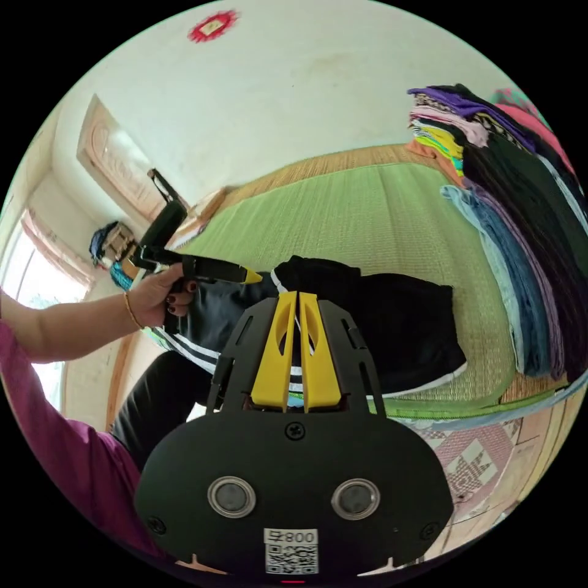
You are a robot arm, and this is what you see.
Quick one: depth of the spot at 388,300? 247 millimeters
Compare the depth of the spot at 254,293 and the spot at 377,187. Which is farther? the spot at 377,187
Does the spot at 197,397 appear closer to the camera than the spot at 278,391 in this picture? no
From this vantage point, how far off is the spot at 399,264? 277 millimeters
